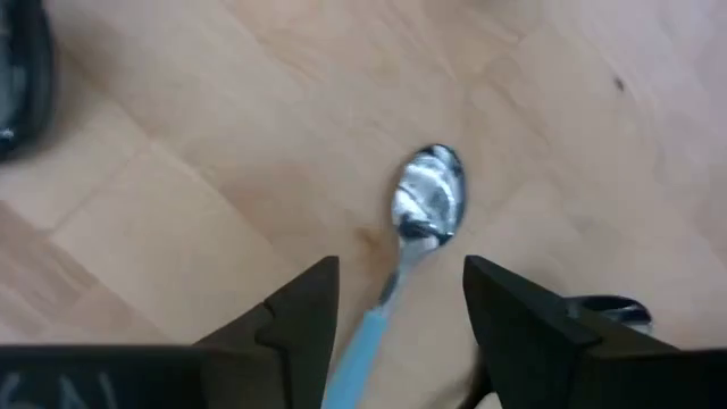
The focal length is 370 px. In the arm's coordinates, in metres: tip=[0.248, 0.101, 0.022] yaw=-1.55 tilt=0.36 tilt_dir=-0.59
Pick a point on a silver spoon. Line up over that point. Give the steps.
Silver spoon: pixel (429, 194)
Spot straight below the gripper: (377, 249)
Error right in the image ~ 0.018 m
Error up in the image ~ 0.021 m
Image right, in the arm's axes = (cos(yaw), sin(yaw)) = (cos(-1.55), sin(-1.55)) = (0.021, -1.000)
Image up, in the arm's axes = (-sin(yaw), cos(yaw)) = (1.000, 0.021)
Move = error right * image right + error up * image up = 0.018 * (0.021, -1.000) + 0.021 * (1.000, 0.021) = (0.021, -0.018) m
Target = tip + move = (0.248, 0.101) + (0.021, -0.018) = (0.269, 0.083) m
Length of the move = sqrt(0.021**2 + (-0.018)**2) = 0.028 m
Lined up already (within 0.02 m)? 0.028 >= 0.02, so no
